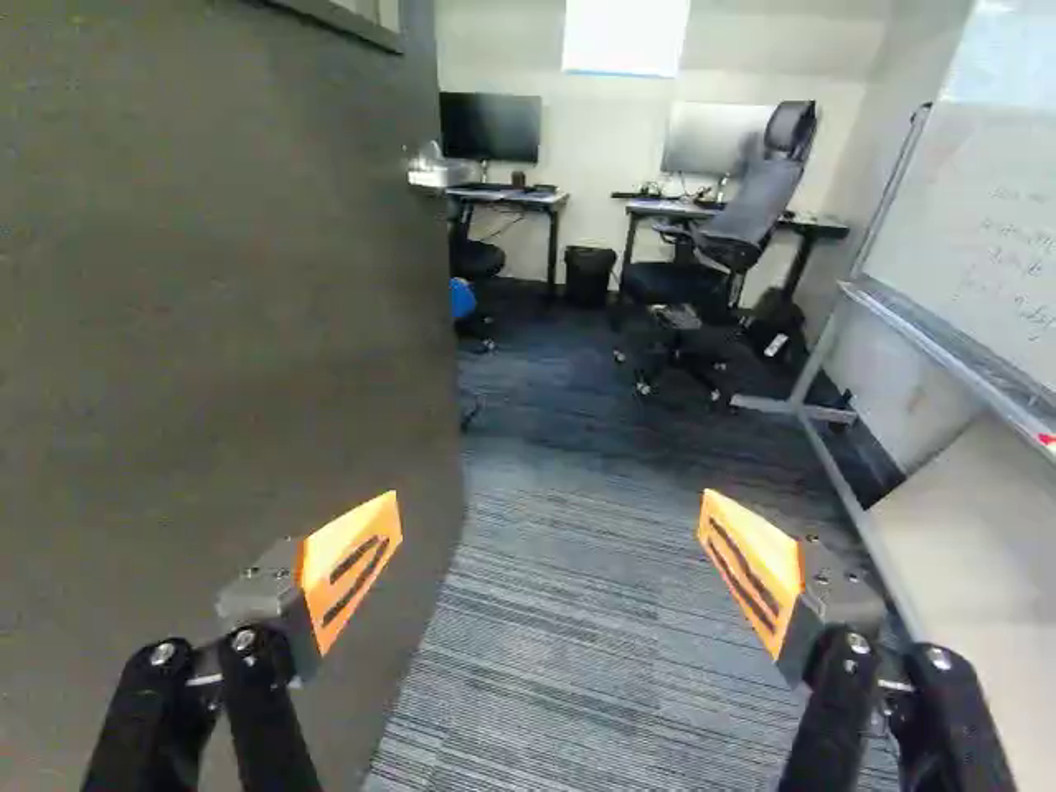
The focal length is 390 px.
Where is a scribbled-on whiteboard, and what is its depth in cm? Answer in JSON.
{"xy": [980, 216], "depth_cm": 95.2}
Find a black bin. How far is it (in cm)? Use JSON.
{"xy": [586, 278], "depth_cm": 288.1}
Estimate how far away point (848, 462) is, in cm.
164.0
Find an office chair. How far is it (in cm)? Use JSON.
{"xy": [763, 198], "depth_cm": 166.2}
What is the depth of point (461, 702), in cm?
88.4
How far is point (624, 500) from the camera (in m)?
1.405
